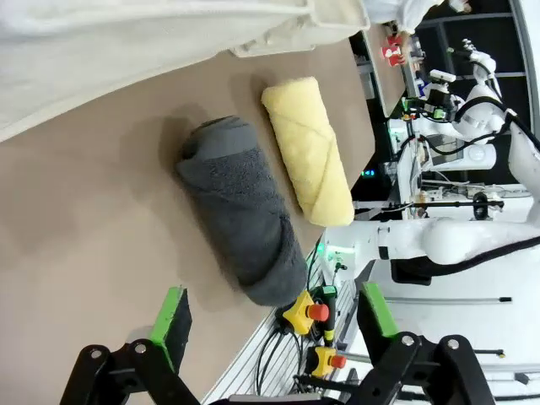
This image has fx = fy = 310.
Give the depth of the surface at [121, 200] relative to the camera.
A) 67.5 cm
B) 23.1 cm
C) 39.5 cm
B

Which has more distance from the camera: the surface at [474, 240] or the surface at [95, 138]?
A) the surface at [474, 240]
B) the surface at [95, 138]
A

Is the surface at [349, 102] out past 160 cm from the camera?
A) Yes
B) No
B

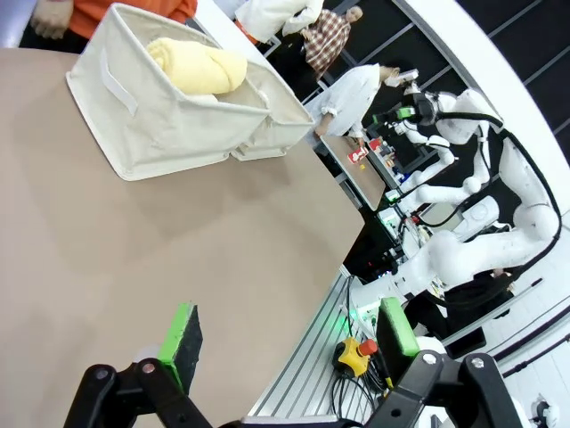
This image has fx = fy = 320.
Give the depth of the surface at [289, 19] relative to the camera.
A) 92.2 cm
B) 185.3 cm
B

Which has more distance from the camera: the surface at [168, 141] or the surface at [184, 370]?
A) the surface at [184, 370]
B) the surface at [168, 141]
B

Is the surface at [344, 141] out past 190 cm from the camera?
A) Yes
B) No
A

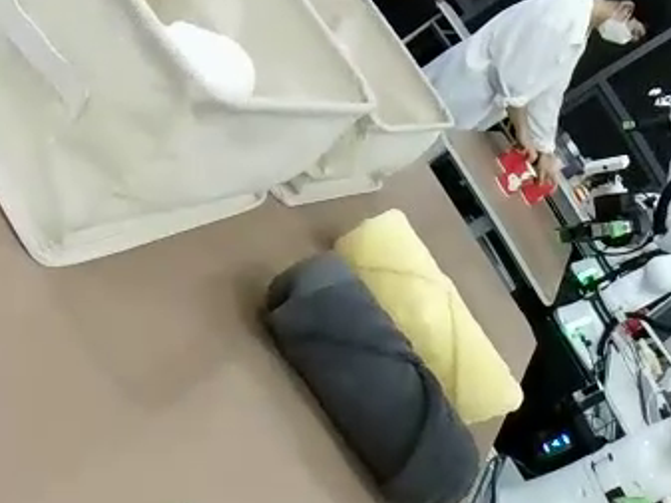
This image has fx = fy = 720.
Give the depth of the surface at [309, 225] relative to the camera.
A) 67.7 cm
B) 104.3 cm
A

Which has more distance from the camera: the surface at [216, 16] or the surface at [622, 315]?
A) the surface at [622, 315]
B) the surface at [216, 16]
A

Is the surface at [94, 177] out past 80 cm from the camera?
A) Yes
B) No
B

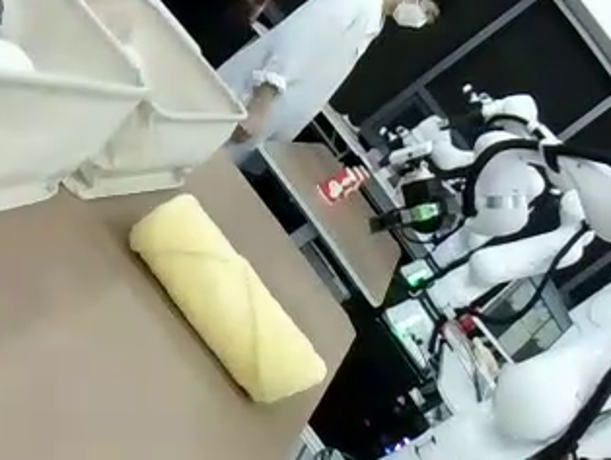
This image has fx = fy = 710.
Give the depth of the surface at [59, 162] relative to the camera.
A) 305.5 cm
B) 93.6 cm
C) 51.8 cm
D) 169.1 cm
C

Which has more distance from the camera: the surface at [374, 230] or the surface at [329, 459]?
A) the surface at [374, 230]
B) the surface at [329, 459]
A

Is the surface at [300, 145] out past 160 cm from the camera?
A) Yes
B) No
A

